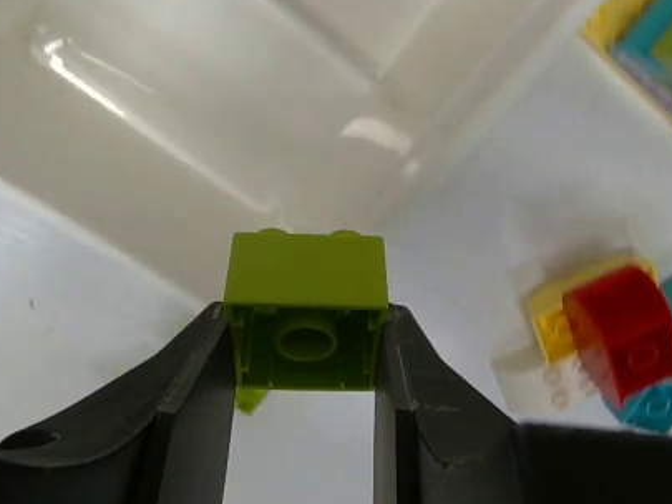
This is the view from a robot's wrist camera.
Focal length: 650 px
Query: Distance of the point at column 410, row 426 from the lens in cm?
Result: 8.0 cm.
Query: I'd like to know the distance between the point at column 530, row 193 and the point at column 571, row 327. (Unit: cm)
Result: 6.8 cm.
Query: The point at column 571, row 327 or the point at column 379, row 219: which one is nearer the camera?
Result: The point at column 379, row 219.
